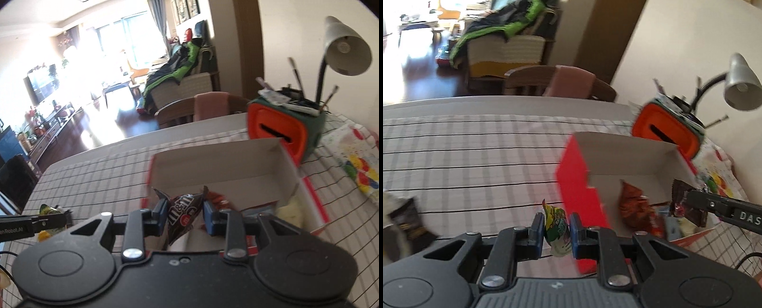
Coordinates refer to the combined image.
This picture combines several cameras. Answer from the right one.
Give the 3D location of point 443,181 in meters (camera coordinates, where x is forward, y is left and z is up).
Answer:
(0.324, 0.224, -0.046)

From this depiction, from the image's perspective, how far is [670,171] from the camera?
1.567ft

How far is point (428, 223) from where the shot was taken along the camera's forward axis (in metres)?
0.261

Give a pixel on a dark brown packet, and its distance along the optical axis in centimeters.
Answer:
(409, 222), 21.8 centimeters

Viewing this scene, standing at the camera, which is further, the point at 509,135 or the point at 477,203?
the point at 509,135

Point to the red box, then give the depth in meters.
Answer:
(575, 188), 0.327 meters

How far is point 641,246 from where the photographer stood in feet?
0.269

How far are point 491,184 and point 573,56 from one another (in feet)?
6.858

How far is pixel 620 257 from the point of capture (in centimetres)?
7.3

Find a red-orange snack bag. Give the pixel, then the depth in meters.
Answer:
(640, 210), 0.346 meters

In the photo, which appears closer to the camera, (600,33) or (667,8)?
(667,8)

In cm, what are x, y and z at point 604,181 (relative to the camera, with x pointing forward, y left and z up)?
(44.6, -6.8, -5.8)

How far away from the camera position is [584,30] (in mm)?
1935

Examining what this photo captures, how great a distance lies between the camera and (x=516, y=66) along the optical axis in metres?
1.799

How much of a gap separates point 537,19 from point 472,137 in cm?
176.2

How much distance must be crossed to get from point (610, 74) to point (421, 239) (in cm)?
262.4

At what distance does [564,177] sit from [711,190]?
49.9 cm

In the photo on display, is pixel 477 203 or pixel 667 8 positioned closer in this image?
pixel 477 203

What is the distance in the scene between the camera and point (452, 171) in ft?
1.133

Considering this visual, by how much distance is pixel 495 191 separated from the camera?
1.143ft
